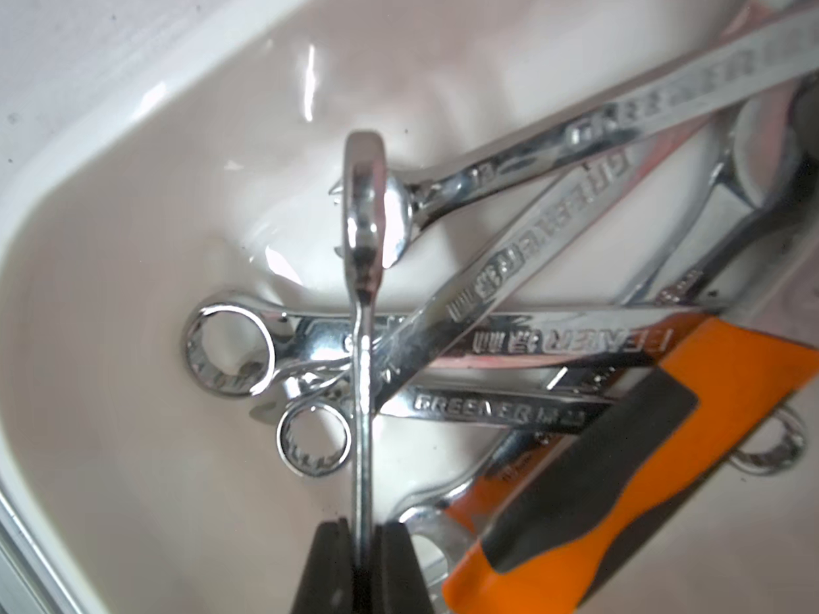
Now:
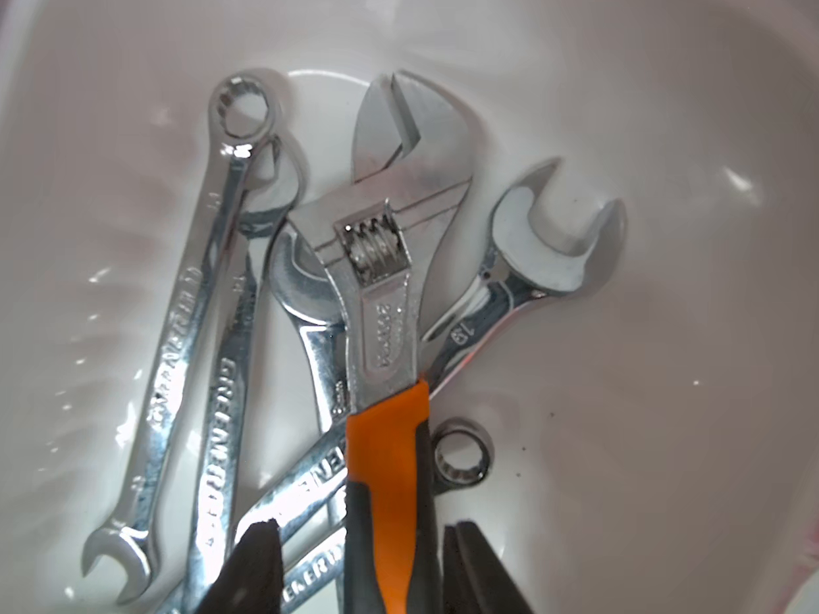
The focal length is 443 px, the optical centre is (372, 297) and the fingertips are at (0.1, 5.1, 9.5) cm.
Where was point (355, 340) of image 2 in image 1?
[809, 254]
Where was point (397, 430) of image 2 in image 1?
[764, 375]
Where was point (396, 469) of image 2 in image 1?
[734, 410]
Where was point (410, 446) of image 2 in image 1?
[765, 401]
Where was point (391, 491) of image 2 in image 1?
[712, 424]
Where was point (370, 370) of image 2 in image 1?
[792, 294]
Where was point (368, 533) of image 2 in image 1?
[655, 440]
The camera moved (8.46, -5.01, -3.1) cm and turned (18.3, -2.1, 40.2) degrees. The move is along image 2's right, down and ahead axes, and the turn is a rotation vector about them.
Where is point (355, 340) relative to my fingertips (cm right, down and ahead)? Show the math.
Same point in image 1: (809, 254)
Lens distortion: small
Without the rotation = (809, 254) rotated by (-18.3, 2.1, -40.2) degrees = (723, 118)
Disparity in x = 723 - 355 = 368 px
Pixels from centre = 723 - 372 = 351 px
Depth = (focal length * move right - pixels from centre * move ahead) / disparity = (443 * 8.46 - 351 * (-3.1)) / 368 = (3747.78 - (-1088.1)) / 368 = 4835.88 / 368 = 13.1 cm
Right of the camera = (x - centre x) * depth / focal length = (355 - 372) * 13.1 / 443 = -0.5 cm
Down from the camera = (y - centre y) * depth / focal length = (340 - 297) * 13.1 / 443 = 1.3 cm
Offset = (right, down, depth) - fingertips = (-0.5, 1.3, 13.1) - (0.1, 5.1, 9.5) = (-0.6, -3.8, 3.6) cm
If I closed now, would that point be between the fingertips? no
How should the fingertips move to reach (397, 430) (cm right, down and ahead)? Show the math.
Same point in image 1: (764, 375)
Lens distortion: small
Without the rotation = (764, 375) rotated by (-18.3, 2.1, -40.2) degrees = (799, 222)
Disparity in x = 799 - 397 = 402 px
Pixels from centre = 799 - 372 = 427 px
Depth = (focal length * move right - pixels from centre * move ahead) / disparity = (443 * 8.46 - 427 * (-3.1)) / 402 = (3747.78 - (-1323.7)) / 402 = 5071.48 / 402 = 12.6 cm
Right of the camera ≈ 0.7 cm
Down from the camera ≈ 3.5 cm
Offset = (right, down, depth) - fingertips = (0.7, 3.5, 12.6) - (0.1, 5.1, 9.5) = (0.6, -1.6, 3.1) cm
If I closed now, would that point be between the fingertips? no
